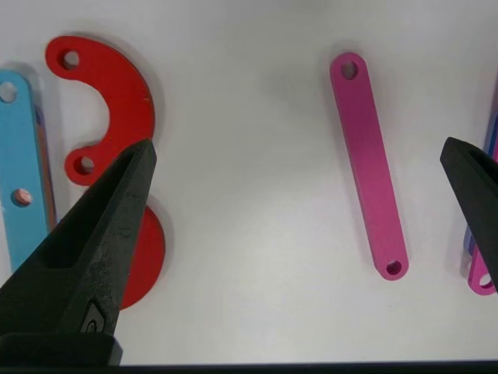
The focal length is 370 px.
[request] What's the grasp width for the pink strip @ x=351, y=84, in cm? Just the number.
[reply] 1.9
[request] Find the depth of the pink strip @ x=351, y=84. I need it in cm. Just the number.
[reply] 18.3
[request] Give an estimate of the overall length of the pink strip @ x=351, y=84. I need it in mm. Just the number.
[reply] 128
